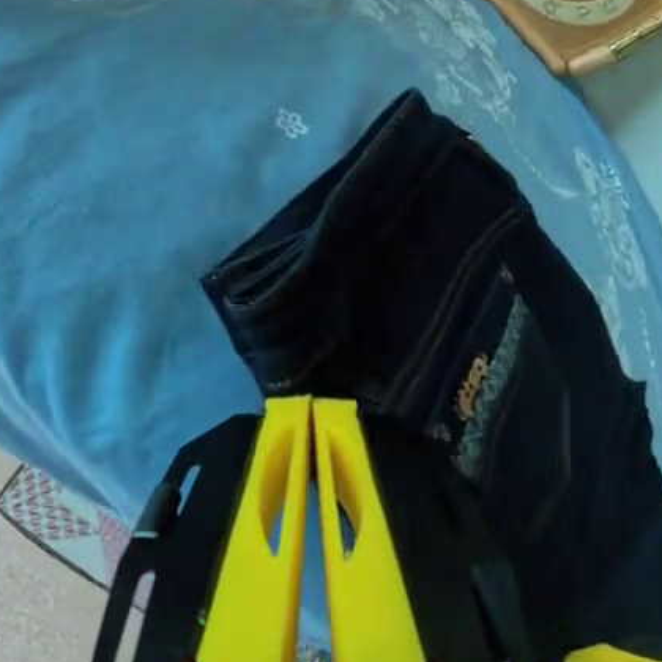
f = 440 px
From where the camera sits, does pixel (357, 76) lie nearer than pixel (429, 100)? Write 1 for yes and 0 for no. 1
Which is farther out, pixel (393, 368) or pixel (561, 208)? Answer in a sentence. When pixel (393, 368) and pixel (561, 208) are compared by camera distance, the farther is pixel (561, 208).
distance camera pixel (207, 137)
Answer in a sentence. The distance from the camera to pixel (207, 137) is 34.9 cm.
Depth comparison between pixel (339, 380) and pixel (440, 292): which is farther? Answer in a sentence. Of pixel (339, 380) and pixel (440, 292), the one with the larger depth is pixel (440, 292).
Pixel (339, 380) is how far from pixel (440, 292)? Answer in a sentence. The 3D distance between pixel (440, 292) and pixel (339, 380) comes to 13.2 cm.
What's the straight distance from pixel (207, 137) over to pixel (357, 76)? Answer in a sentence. The Euclidean distance from pixel (207, 137) to pixel (357, 76) measures 25.2 cm.
